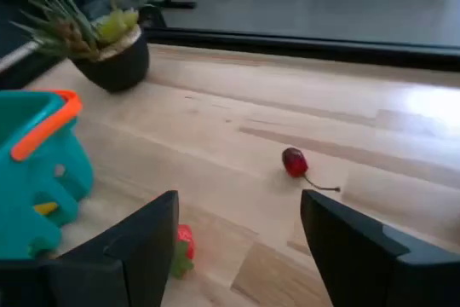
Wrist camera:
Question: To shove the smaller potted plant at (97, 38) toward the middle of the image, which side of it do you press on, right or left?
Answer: left

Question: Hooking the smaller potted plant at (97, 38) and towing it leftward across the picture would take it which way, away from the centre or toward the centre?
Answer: away from the centre

